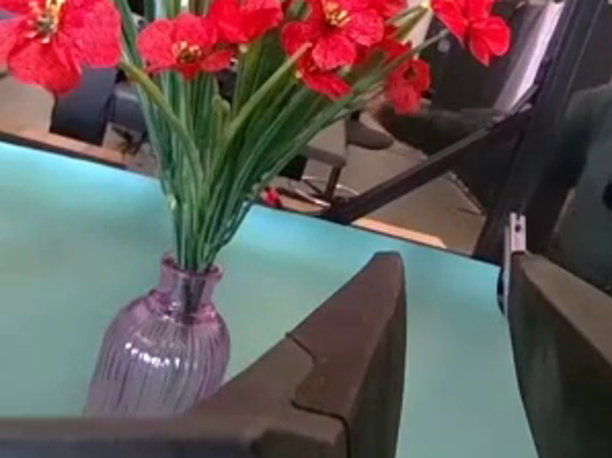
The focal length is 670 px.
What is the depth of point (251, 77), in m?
0.26
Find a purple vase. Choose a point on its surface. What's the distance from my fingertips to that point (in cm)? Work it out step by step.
Where the fingertips would meet: pixel (461, 280), depth ~ 11.0 cm
Purple vase: pixel (163, 356), depth ~ 30.5 cm
Ahead = object depth - fingertip depth = 30.5 - 11.0 = 19.5 cm
Right of the fingertips ~ -11.9 cm
Down from the fingertips ~ 6.9 cm
Distance = sqrt(ahead**2 + right**2 + down**2) = sqrt(19.5**2 + (-11.9)**2 + 6.9**2) = 23.9 cm
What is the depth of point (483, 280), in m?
0.80
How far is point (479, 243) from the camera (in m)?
0.85
